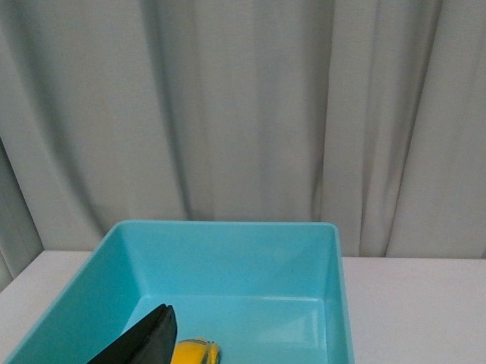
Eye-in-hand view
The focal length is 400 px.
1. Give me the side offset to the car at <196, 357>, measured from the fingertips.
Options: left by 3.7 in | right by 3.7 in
left by 3.7 in
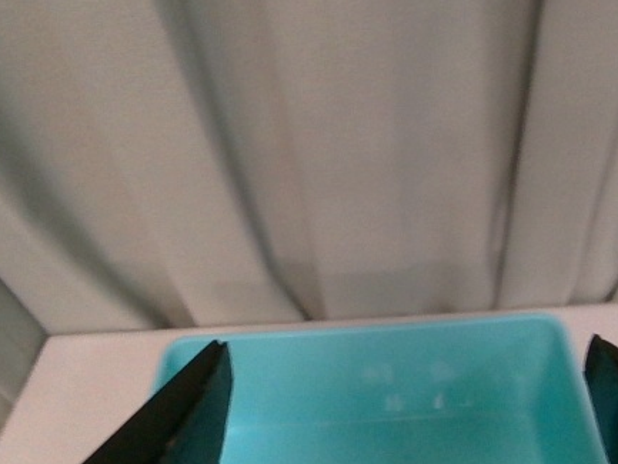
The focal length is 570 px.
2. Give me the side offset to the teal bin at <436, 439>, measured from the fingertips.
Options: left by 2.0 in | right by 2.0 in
right by 2.0 in
